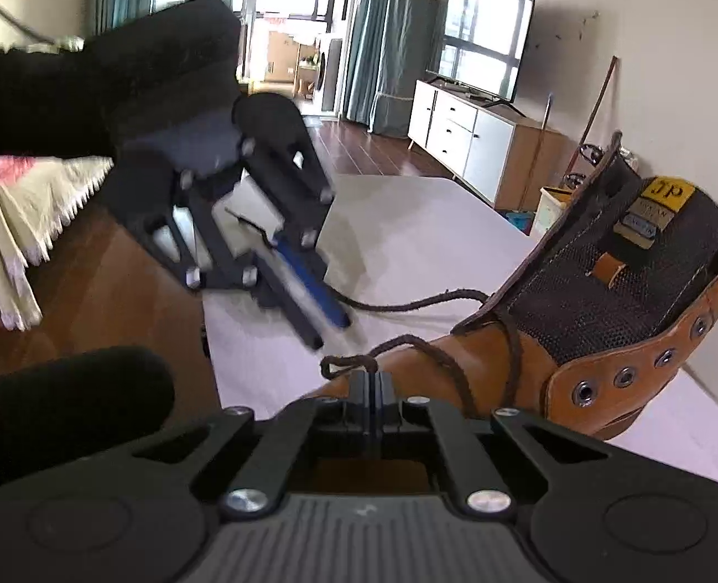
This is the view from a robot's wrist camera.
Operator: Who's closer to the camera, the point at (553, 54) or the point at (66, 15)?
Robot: The point at (553, 54)
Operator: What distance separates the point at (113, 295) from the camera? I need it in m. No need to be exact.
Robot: 1.3 m
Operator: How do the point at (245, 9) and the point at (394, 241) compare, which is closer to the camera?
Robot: The point at (394, 241)
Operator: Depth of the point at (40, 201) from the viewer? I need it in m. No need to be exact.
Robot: 1.1 m
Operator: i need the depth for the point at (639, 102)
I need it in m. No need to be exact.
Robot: 1.3 m
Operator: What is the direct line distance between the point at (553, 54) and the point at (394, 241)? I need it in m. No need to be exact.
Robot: 2.0 m
